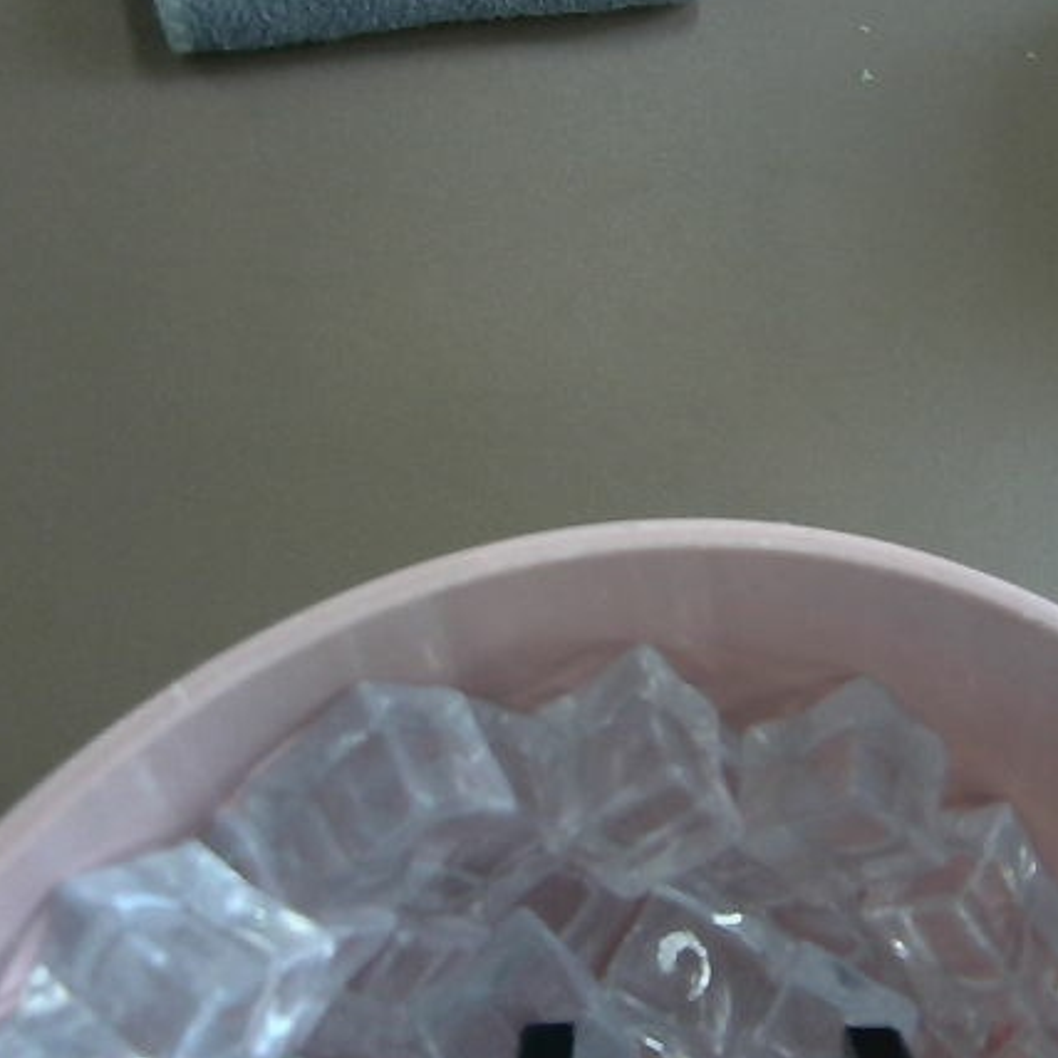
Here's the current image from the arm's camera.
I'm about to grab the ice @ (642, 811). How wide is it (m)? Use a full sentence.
Width-wise, the ice @ (642, 811) comes in at 0.025 meters.
